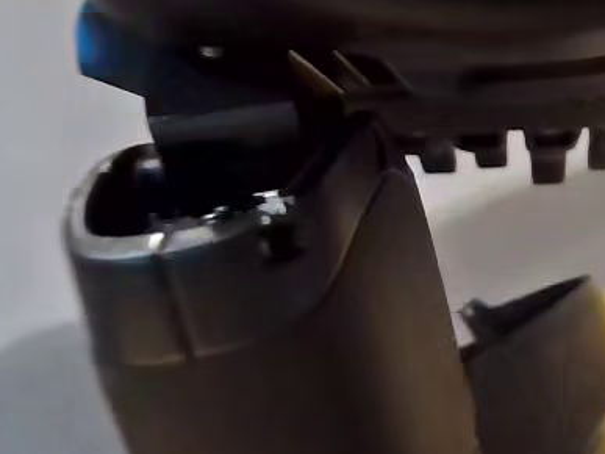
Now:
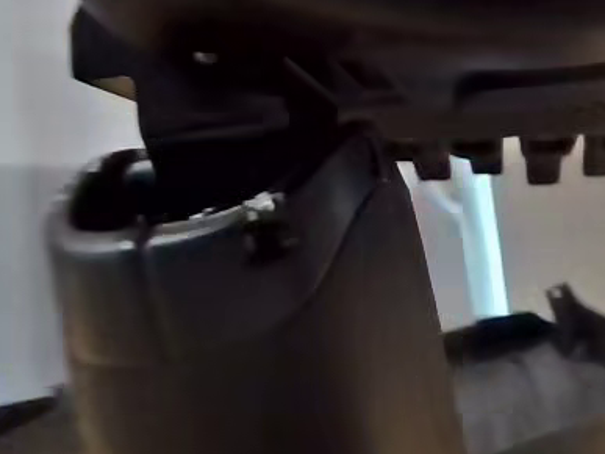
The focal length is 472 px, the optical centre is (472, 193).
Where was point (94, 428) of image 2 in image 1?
on the gripper
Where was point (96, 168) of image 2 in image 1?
on the gripper
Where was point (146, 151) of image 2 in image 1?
on the gripper
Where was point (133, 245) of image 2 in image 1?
on the gripper
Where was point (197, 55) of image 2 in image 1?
on the gripper
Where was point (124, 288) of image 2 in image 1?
on the gripper
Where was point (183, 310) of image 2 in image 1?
on the gripper
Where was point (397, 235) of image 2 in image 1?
on the gripper
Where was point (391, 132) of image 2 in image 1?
on the gripper
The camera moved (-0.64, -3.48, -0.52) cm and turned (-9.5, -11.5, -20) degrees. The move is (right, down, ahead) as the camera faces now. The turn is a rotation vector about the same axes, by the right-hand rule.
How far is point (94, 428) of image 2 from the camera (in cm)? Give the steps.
Same point in image 1: it moves with the camera, so can't triangulate
Estimated depth ≈ 4.5 cm
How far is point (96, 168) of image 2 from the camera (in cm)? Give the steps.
Same point in image 1: it moves with the camera, so can't triangulate
Estimated depth ≈ 5.5 cm
